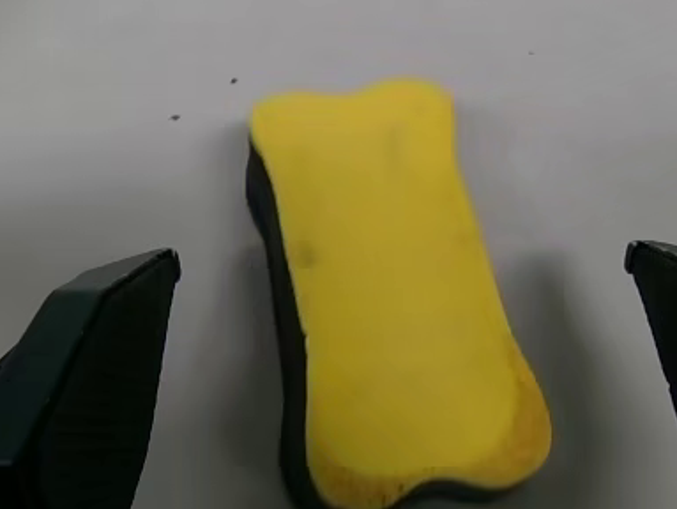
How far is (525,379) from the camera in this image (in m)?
0.103

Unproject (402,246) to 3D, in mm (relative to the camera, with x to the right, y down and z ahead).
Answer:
(10, -1, 112)

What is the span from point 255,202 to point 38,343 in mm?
63

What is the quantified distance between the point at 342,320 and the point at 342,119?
0.039 metres

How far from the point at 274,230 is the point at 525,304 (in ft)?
0.155

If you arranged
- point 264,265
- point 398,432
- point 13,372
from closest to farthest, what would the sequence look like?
point 13,372 < point 398,432 < point 264,265

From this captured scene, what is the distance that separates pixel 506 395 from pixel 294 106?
61 millimetres

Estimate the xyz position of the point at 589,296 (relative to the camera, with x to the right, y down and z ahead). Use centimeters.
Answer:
(4.5, 0.7, 12.6)

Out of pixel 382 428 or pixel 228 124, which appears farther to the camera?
pixel 228 124

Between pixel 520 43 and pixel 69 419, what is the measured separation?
0.132 metres

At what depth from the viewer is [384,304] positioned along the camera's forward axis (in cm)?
10.6

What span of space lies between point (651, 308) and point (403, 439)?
0.128 ft

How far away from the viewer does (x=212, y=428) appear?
113 mm

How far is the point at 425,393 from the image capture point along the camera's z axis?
10.0 cm

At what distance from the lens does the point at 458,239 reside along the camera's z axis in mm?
113

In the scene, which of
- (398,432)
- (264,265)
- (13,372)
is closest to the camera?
(13,372)

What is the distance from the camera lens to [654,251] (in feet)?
0.319

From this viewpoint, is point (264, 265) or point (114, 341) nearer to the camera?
point (114, 341)

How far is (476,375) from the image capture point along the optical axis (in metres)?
0.102

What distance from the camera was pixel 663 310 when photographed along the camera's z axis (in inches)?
3.75

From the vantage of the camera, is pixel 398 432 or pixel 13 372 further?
pixel 398 432

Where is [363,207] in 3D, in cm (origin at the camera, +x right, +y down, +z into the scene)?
(0.4, -0.8, 11.5)

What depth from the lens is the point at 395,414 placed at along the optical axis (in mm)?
98
